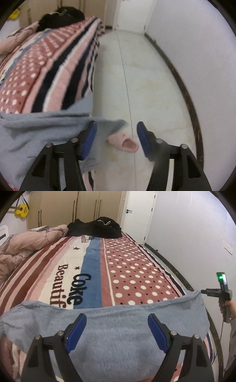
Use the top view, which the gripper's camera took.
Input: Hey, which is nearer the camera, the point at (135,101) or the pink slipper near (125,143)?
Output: pink slipper near (125,143)
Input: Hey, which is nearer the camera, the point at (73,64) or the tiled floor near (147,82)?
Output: point at (73,64)
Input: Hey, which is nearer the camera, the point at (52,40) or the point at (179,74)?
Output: point at (52,40)
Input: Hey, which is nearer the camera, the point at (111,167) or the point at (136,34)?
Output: point at (111,167)
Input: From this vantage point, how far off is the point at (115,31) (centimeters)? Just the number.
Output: 174.8
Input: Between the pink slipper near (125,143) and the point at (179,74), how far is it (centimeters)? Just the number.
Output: 115.1
